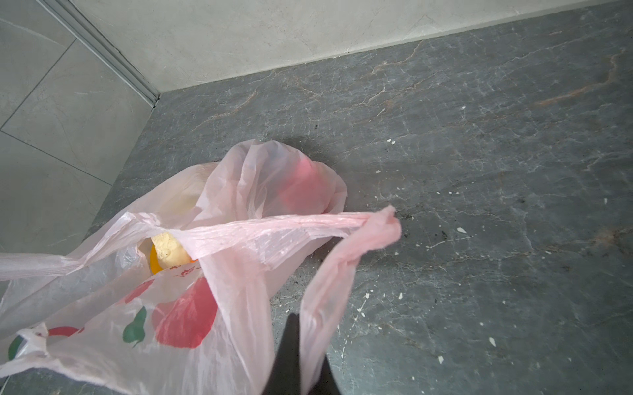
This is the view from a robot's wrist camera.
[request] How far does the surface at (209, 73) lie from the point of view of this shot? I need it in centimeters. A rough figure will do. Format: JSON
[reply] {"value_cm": 59}
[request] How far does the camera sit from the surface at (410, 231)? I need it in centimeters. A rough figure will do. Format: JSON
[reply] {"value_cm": 28}
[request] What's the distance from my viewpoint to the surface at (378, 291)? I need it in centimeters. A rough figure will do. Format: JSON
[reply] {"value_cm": 26}
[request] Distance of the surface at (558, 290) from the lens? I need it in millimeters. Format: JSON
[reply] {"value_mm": 214}
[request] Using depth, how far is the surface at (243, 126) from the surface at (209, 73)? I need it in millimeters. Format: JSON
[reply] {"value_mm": 243}
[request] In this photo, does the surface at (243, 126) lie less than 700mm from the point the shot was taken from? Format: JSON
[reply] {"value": true}
